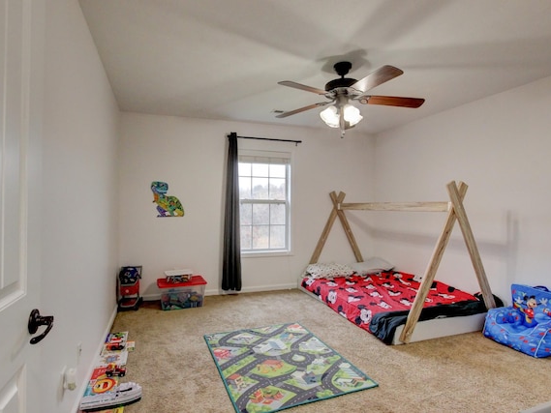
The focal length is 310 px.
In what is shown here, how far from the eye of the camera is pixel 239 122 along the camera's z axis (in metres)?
4.39

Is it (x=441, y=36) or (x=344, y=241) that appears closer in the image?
(x=441, y=36)

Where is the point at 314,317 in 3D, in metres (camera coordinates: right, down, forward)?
(0.42, 1.22, 3.45)

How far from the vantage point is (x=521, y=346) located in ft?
8.78

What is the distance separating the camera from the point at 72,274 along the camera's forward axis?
5.62 ft

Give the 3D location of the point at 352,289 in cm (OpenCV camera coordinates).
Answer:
(94, 101, 384)

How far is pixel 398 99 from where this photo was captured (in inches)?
98.3

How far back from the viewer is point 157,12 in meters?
1.95

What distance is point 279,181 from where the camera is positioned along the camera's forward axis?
15.4 ft

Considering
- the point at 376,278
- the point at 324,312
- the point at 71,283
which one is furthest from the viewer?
the point at 376,278

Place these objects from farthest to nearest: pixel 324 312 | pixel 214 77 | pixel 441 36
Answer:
pixel 324 312, pixel 214 77, pixel 441 36

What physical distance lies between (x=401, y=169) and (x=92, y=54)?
406cm

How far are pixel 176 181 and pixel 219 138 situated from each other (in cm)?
83

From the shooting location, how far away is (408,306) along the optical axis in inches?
128

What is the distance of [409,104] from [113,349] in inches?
124

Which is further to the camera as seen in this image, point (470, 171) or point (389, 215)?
point (389, 215)

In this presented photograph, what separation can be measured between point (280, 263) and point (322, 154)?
1.80 m

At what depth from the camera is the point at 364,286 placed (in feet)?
13.1

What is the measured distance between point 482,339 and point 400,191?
2279 mm

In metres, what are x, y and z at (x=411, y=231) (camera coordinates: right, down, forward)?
(1.91, 0.35, 4.46)

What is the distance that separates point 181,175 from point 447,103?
11.0ft

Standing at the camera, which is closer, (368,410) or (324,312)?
(368,410)

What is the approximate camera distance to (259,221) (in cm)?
458
